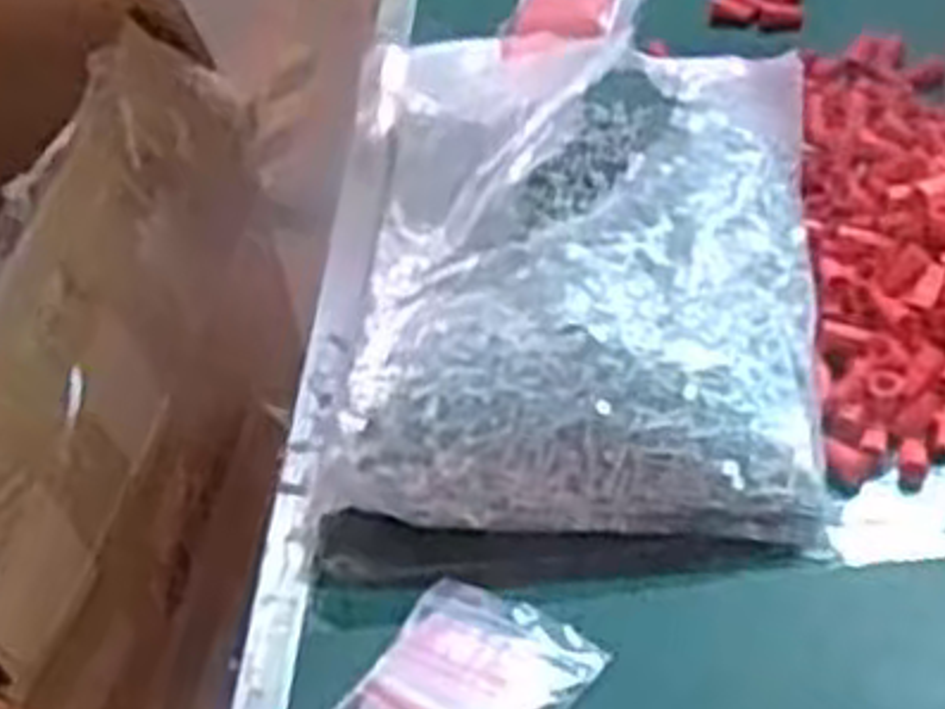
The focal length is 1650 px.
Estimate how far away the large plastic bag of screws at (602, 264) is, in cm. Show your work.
Endpoints: (318, 486), (826, 486)
Real span ≈ 22.2 cm
Apparent span = 826 - 318 = 508 px
Depth = focal length * real span / apparent span = 1650 * 22.2 / 508 = 72.1 cm
